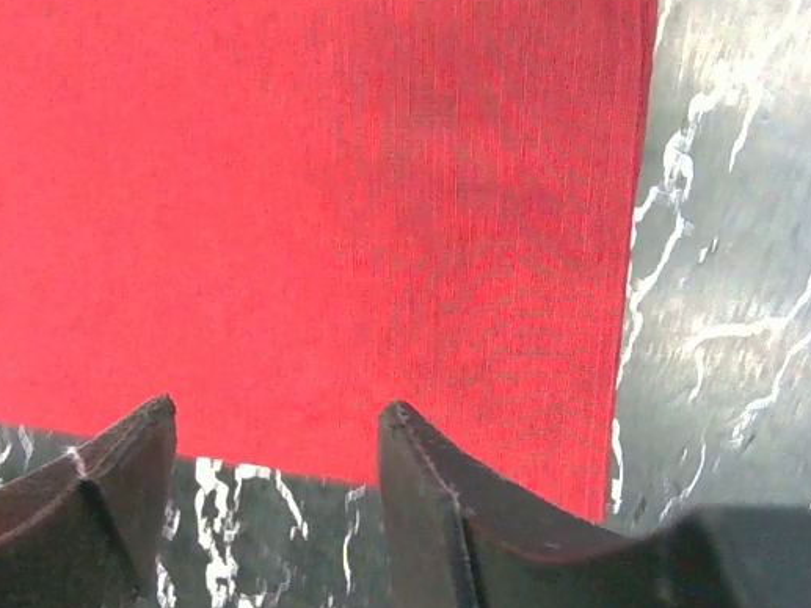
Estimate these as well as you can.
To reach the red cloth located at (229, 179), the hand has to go left.
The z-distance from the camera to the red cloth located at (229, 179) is 31.3 cm.
